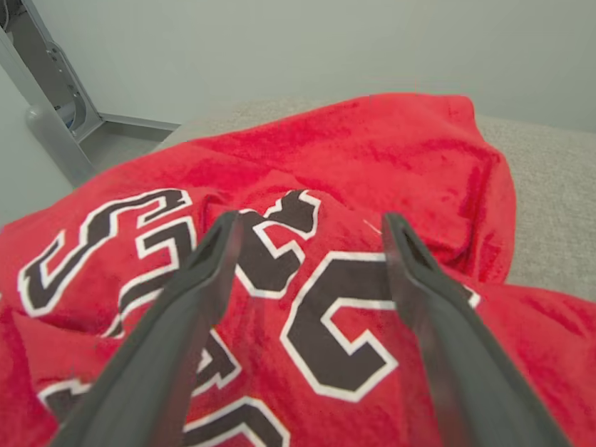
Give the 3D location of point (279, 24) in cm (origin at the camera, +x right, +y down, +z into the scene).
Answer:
(-2.6, -28.5, 47.9)

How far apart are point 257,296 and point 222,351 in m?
0.024

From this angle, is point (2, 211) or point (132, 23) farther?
point (132, 23)

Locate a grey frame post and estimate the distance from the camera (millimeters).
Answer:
(52, 122), 494 millimeters

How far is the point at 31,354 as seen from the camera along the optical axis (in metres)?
0.106

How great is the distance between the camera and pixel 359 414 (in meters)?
0.105

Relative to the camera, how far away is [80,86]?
69.2 cm

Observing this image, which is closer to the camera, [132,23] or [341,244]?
[341,244]

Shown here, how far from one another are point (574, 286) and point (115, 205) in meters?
0.206

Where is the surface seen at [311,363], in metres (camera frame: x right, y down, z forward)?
(0.004, 0.047, 0.118)

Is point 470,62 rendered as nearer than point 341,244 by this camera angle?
No

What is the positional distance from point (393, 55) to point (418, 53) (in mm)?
34

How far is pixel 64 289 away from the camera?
4.65 inches

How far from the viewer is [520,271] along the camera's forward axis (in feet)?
0.524

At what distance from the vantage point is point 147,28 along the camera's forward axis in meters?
0.548

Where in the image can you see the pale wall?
[301,30]

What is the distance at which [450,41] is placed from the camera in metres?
0.430

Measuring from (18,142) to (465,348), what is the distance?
0.589 metres

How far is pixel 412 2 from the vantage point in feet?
1.341
